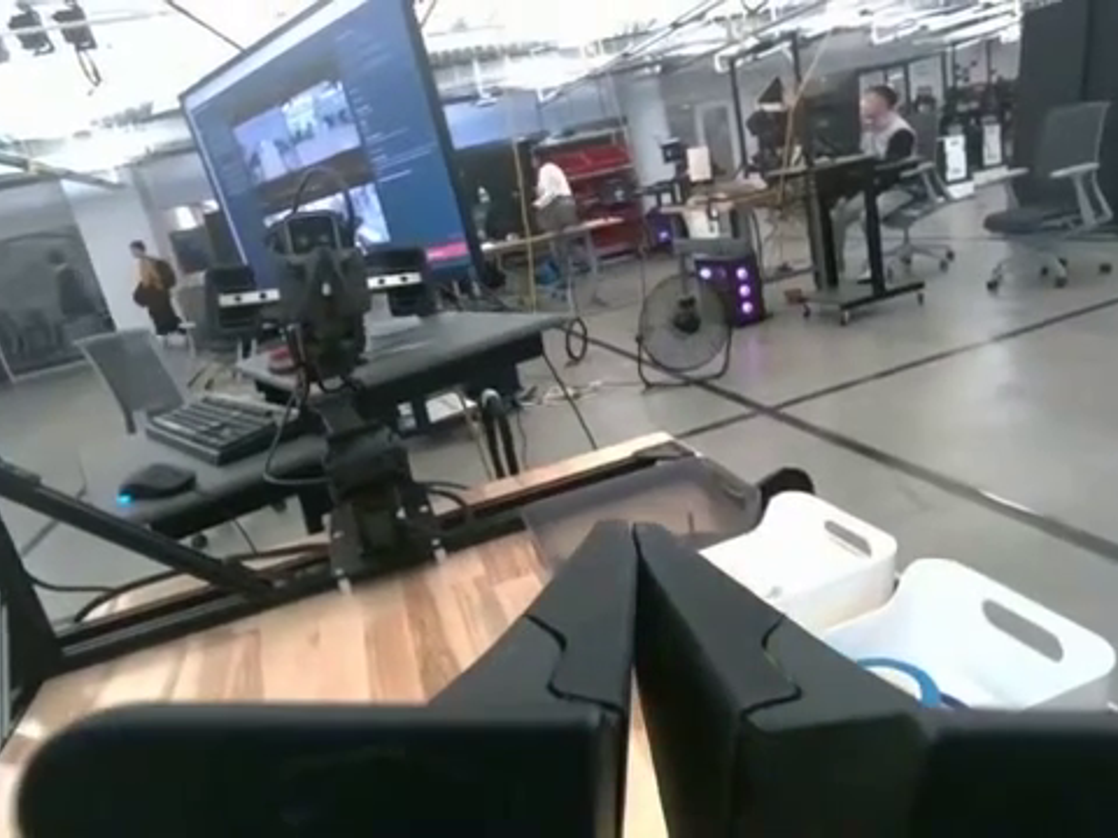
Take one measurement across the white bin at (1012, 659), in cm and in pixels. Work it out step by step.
Physical span: about 13.8 cm
Edge pixels: (888, 604), (1108, 694)
Span in the image = sqrt((1108 - 888)^2 + (694 - 604)^2) = 238 px
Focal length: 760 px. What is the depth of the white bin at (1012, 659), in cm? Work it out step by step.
Distance = focal length * physical span / span in the image = 760 * 13.8 / 238 = 44.1 cm
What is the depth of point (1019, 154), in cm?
477.8
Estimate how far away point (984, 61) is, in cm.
519.3
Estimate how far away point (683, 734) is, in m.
0.074
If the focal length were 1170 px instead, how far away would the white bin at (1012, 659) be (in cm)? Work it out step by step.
Distance = focal length * physical span / span in the image = 1170 * 13.8 / 238 = 67.8 cm
